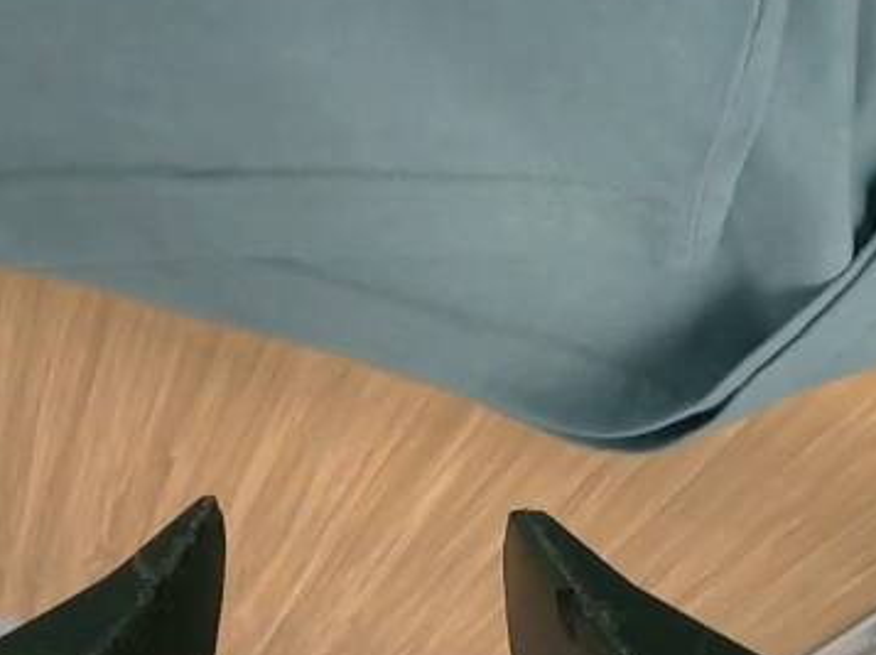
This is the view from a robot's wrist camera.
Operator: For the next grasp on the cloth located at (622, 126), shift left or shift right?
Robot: right
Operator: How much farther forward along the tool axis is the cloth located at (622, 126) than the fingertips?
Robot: 9.1 cm
